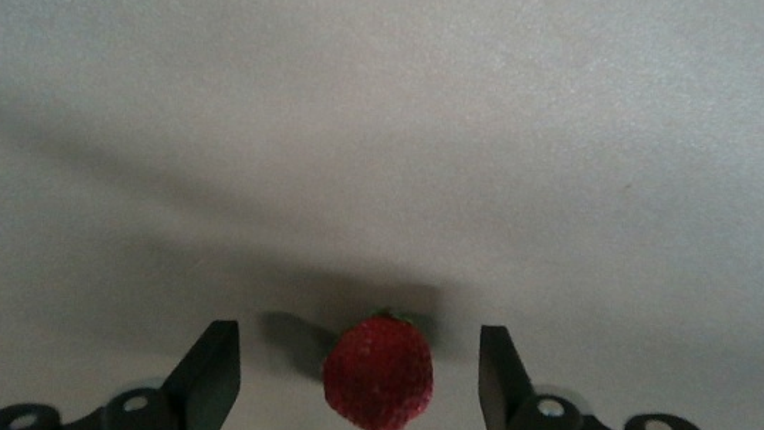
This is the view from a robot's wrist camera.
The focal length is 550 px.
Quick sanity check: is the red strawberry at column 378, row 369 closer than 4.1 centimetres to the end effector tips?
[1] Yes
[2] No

[1] Yes

